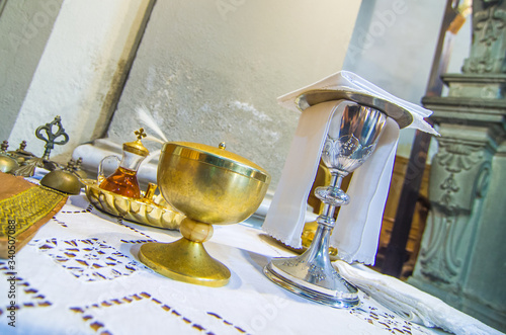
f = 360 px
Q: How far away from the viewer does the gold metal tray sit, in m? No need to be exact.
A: 0.46
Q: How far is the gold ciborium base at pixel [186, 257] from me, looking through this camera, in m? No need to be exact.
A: 0.35
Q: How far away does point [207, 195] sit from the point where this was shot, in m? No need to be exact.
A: 0.34
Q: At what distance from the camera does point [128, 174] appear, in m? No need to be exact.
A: 0.52
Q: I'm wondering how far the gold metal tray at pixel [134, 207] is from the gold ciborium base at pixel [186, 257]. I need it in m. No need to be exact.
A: 0.14
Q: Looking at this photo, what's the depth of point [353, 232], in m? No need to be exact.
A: 0.51
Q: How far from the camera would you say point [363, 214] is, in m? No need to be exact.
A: 0.51
